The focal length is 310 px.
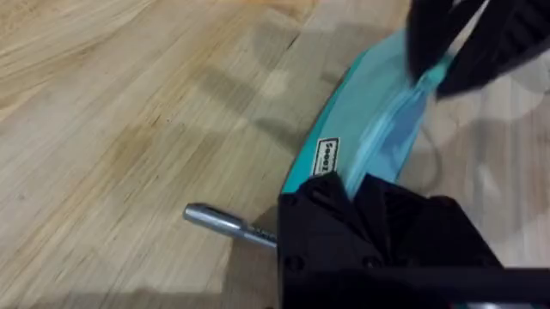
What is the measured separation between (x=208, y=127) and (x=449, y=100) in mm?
291

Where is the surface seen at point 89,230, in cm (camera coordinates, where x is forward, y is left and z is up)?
(20.4, 11.9, -4.7)

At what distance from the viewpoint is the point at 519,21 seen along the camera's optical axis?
151mm

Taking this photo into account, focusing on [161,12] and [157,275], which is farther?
[161,12]

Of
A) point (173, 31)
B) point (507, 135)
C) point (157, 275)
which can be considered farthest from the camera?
point (507, 135)

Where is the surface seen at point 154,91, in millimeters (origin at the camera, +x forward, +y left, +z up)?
(264, 100, 56)

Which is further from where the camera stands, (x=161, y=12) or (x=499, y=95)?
(x=499, y=95)

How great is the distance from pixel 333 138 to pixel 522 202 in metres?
0.252

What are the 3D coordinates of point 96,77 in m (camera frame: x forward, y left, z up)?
(0.255, 0.143, 0.065)

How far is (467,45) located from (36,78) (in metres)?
0.295

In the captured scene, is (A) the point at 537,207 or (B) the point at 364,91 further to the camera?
(A) the point at 537,207

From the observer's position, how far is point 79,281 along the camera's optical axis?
190 mm

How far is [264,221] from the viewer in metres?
0.240

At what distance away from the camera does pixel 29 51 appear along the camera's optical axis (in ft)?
0.816

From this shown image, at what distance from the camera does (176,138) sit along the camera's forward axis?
251mm

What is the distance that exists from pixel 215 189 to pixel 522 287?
0.191m

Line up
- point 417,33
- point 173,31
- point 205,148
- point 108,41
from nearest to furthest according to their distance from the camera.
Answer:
1. point 417,33
2. point 205,148
3. point 108,41
4. point 173,31

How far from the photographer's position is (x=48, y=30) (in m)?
0.262

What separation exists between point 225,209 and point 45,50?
196mm

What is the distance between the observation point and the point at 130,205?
0.218 m

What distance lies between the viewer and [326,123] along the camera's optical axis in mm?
245

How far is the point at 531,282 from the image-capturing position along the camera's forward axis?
0.296ft

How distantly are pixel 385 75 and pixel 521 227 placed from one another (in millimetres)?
230
